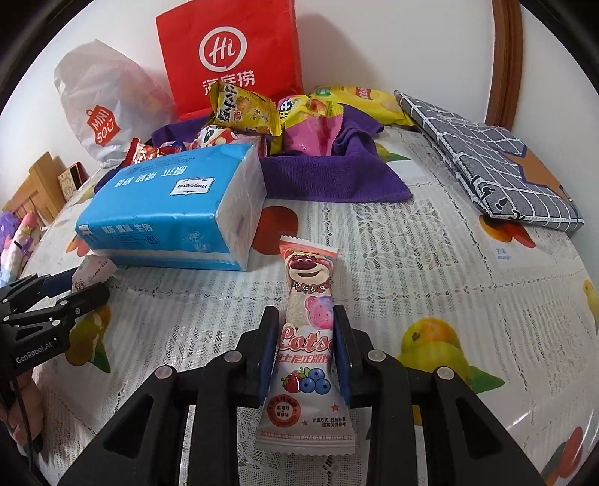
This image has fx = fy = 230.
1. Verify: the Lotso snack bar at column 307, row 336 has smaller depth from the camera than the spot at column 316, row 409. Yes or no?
no
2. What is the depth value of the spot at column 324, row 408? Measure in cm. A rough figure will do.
Along the camera's viewing axis, the spot at column 324, row 408 is 7 cm out.
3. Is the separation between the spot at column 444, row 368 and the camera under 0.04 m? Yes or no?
no
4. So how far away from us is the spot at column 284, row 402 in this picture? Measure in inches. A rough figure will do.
Seen from the camera, the spot at column 284, row 402 lies at a depth of 3 in.
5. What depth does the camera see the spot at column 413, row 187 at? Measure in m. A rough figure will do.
In this image, the depth of the spot at column 413, row 187 is roughly 0.20 m.
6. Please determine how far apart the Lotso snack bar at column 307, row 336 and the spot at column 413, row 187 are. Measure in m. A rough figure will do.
A string stretched from the Lotso snack bar at column 307, row 336 to the spot at column 413, row 187 would measure 0.18 m.
